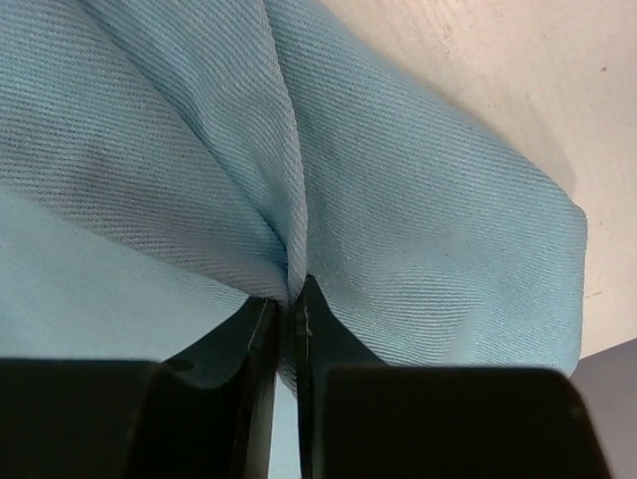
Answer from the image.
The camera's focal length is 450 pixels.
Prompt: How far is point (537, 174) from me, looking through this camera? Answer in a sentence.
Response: That's 159 millimeters.

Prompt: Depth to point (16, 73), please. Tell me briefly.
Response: About 121 millimeters.

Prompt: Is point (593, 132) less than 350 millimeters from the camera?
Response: Yep

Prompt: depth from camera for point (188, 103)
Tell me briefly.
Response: Around 135 millimeters.

